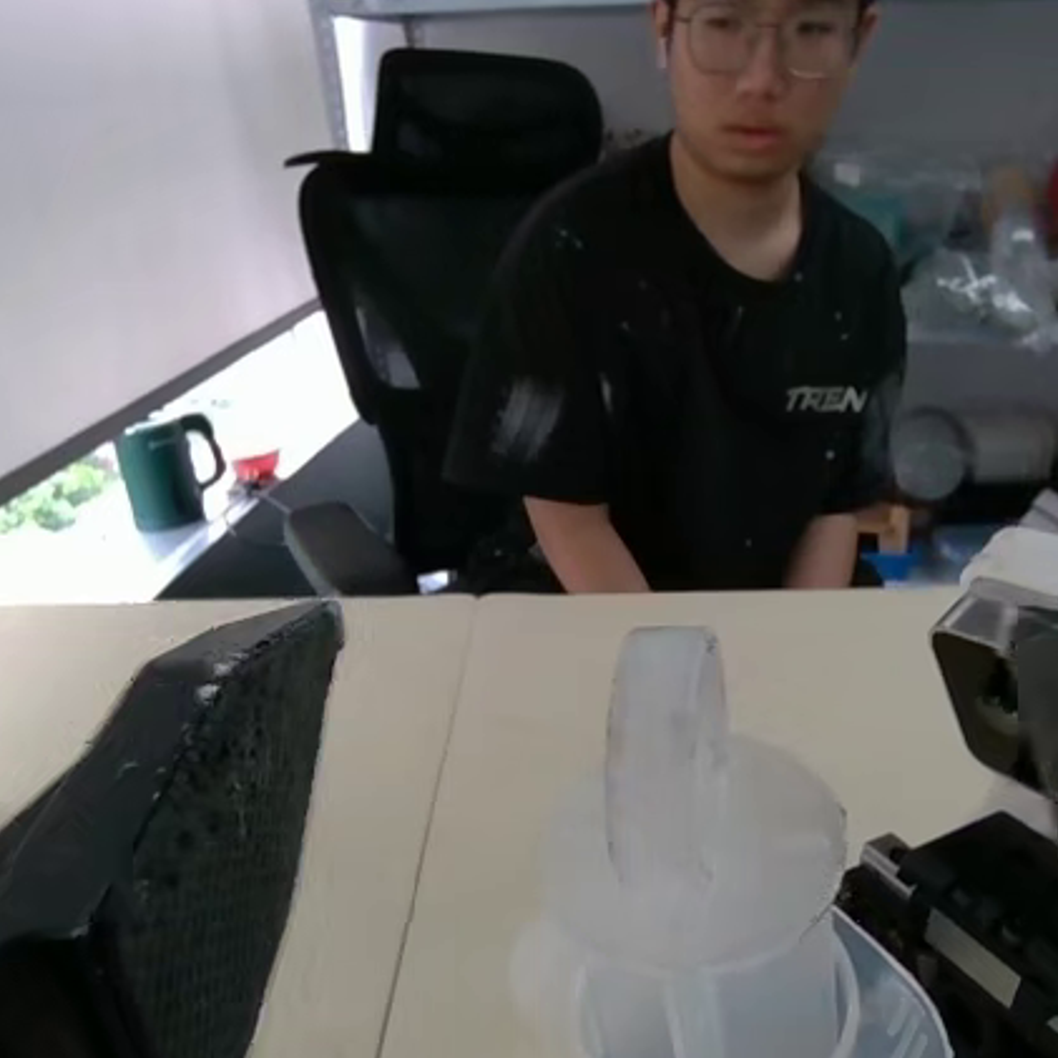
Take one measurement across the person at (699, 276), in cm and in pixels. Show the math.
Real size ≈ 36.5 cm
Edge pixels: (496, 276), (898, 276)
Size in the image = 898 - 496 = 402 px
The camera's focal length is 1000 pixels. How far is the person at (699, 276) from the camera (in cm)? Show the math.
Distance from the camera = focal length * real size / size in the image = 1000 * 36.5 / 402 = 90.8 cm
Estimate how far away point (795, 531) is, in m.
0.94
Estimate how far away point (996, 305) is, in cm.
145.5
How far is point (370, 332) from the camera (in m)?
1.14
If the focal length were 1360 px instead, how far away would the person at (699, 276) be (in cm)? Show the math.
Distance from the camera = focal length * real size / size in the image = 1360 * 36.5 / 402 = 123.5 cm
